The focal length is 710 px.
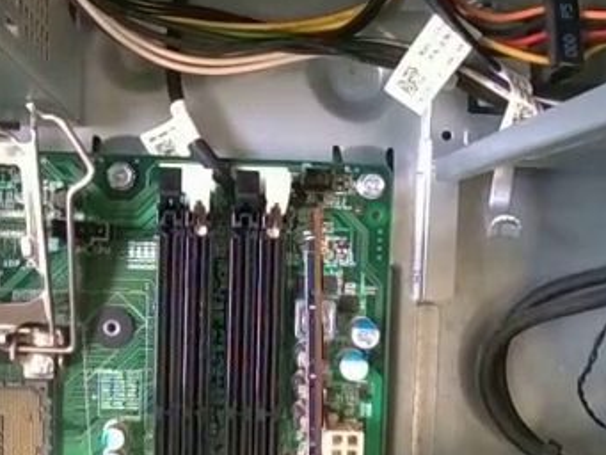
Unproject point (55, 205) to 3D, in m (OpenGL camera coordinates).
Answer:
(-0.067, 0.006, -0.189)

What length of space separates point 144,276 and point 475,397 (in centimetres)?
11.3

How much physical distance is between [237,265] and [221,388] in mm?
35

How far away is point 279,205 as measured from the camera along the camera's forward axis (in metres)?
0.191

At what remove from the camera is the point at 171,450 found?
0.637 feet

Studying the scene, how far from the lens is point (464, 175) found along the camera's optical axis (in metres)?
0.195

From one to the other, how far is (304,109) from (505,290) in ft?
0.283

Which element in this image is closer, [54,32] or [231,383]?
[54,32]

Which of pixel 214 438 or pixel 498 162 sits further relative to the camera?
pixel 214 438

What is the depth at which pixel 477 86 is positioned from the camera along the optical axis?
20.7 centimetres

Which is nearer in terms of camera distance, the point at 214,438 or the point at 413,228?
the point at 214,438

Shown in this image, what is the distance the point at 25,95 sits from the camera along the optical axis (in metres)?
0.165

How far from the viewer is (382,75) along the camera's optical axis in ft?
0.734

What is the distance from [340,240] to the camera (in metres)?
0.208

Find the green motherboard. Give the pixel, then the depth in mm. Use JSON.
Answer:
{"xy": [123, 397], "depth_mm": 199}

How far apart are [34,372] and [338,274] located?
0.302 feet

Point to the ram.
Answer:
[315,340]

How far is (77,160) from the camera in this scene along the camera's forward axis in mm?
200

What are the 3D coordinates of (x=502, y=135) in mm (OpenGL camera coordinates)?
(44, 20, -162)
